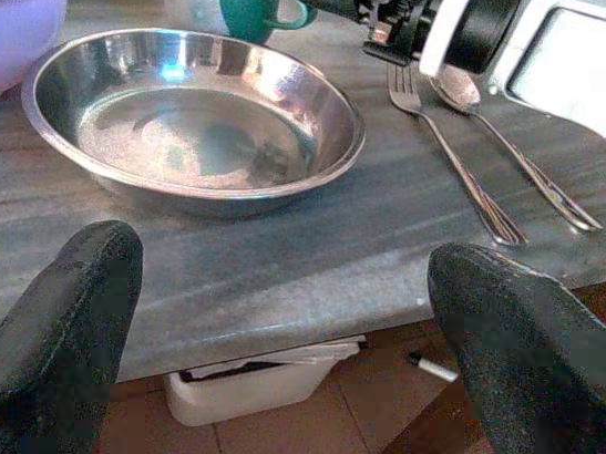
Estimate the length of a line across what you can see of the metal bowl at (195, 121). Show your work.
Physical size ≈ 14.8 cm
Endpoints: (23, 84), (357, 157)
Size in pixels = √((357 − 23)² + (157 − 84)²) = 342 px
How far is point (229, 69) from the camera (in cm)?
26.9
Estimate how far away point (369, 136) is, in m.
0.269
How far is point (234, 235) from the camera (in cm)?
19.1
